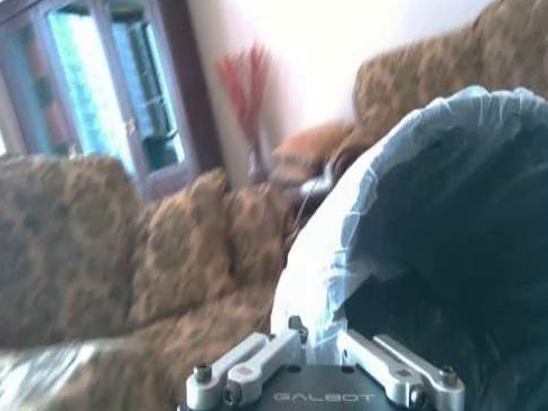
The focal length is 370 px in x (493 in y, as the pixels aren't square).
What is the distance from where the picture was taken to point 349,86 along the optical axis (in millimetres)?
2565

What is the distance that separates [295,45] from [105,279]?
1836 millimetres

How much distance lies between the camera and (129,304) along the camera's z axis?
140.6 centimetres

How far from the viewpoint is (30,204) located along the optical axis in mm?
1273

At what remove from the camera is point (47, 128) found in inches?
120.51

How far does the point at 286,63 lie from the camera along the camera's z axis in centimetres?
268.4

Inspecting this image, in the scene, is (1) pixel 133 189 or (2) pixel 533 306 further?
(1) pixel 133 189

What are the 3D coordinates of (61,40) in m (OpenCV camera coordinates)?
(-1.611, -0.940, 2.836)

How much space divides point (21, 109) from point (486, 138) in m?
3.685

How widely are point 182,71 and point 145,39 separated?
0.993ft

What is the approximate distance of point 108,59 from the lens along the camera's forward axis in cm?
265.5

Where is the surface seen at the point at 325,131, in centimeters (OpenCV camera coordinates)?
(33.3, -35.5, 230.0)

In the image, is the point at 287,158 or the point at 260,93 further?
the point at 260,93

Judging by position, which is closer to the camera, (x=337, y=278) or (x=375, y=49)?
(x=337, y=278)

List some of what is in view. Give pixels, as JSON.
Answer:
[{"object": "glass cabinet", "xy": [99, 76]}]

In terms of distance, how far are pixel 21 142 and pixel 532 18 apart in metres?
3.747

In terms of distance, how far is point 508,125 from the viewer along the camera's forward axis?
0.201 meters

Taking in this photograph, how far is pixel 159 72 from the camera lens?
102.52 inches
